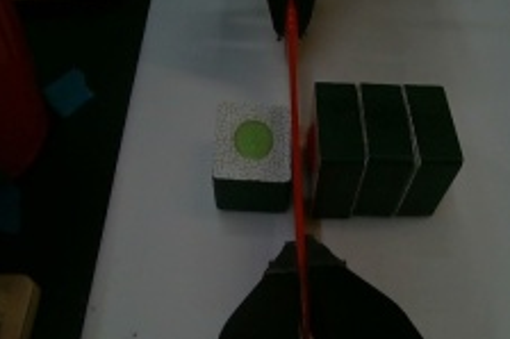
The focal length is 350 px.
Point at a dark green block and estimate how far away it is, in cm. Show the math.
Location: (390, 162)
Edges: (367, 149), (410, 151)
Size in pixels = √((410 - 367)² + (151 - 149)²) = 43 px
Physical size ≈ 2.0 cm
Distance = focal length × physical size / size in pixels = 350 × 2.0 / 43 = 16.3 cm
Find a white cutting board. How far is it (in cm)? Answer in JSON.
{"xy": [490, 280], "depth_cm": 18.2}
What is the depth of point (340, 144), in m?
0.160
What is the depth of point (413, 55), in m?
0.241
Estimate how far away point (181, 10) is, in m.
0.240
